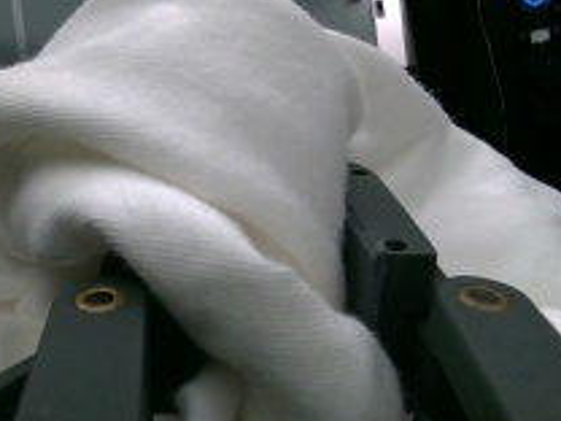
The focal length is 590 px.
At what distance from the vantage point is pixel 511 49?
145.6cm

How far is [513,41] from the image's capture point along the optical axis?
1450mm

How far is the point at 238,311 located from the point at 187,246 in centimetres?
1.0

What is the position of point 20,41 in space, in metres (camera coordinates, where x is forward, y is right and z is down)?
(1.760, -0.841, -0.546)

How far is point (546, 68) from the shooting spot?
142.8 centimetres

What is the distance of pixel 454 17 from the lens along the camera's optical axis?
1.48 m

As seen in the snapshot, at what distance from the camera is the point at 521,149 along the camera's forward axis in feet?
4.94

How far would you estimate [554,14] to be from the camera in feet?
4.58

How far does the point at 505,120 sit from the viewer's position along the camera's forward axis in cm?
150.4

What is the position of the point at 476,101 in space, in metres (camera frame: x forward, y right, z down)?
(1.508, 0.473, -0.272)

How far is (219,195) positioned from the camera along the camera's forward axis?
79mm

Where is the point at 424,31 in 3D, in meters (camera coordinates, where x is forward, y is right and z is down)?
(1.475, 0.349, -0.443)

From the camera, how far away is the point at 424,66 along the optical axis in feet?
4.89
